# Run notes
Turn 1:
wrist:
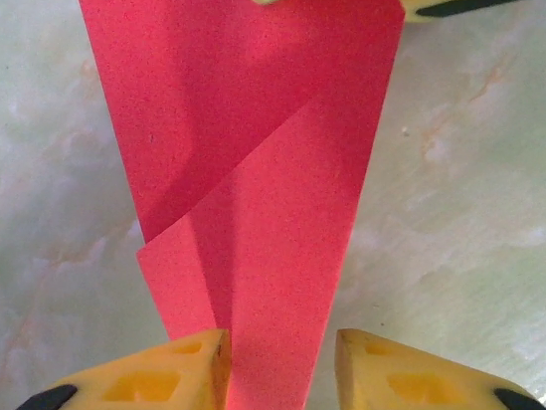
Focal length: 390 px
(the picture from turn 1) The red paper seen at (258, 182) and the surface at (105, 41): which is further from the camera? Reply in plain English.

The surface at (105, 41), it's more distant.

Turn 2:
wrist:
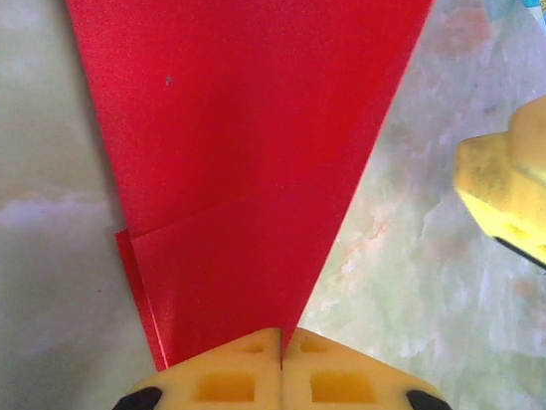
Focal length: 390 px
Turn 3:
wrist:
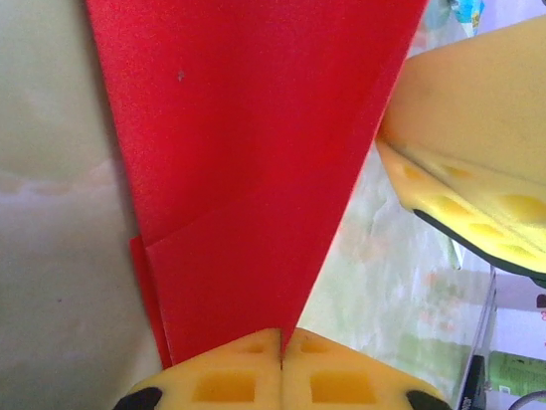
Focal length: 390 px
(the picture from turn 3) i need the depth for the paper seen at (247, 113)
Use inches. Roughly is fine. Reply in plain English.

Approximately 3 inches.

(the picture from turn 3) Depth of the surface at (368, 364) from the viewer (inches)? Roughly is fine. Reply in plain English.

It's roughly 3 inches from the lens.

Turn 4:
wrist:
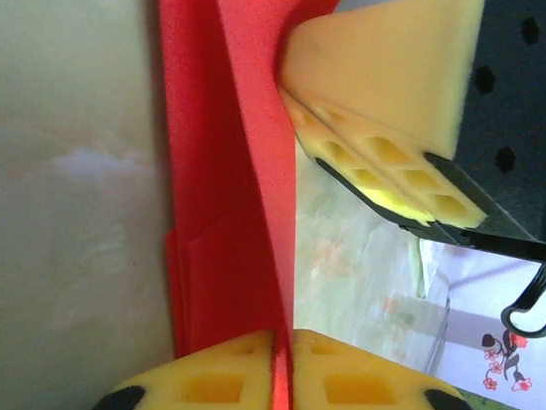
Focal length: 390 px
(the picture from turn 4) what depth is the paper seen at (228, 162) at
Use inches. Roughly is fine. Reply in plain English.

Around 3 inches.

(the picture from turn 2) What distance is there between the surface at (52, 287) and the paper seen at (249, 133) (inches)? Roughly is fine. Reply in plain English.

Somewhere around 2 inches.

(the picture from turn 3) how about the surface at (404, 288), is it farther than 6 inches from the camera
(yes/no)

yes

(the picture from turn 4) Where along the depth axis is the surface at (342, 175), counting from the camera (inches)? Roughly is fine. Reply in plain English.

Roughly 5 inches.

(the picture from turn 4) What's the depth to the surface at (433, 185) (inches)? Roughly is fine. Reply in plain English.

Depth: 4 inches.

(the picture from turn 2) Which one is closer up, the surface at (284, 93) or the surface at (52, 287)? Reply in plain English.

The nearer one is the surface at (52, 287).

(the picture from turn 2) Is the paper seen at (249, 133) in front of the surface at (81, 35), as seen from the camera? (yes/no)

no

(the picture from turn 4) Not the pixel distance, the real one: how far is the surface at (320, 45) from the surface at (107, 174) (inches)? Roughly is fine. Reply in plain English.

It's about 2 inches.

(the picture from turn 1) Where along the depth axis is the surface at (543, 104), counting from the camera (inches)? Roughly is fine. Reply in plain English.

Approximately 4 inches.

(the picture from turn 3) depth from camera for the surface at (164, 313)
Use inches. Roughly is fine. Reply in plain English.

Roughly 3 inches from the viewpoint.

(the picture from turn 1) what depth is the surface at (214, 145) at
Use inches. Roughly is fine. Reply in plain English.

Approximately 4 inches.

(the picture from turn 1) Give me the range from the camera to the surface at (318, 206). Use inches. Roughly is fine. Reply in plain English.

The depth is 4 inches.

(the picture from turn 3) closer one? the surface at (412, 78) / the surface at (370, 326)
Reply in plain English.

The surface at (412, 78) is in front.

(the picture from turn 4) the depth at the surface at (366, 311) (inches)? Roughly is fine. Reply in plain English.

It's 8 inches away.

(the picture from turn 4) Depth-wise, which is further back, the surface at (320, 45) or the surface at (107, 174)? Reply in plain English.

My answer is the surface at (320, 45).

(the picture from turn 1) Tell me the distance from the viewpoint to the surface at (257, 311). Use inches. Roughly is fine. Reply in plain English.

About 4 inches.

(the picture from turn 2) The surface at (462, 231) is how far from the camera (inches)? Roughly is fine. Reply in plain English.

It's about 8 inches away.

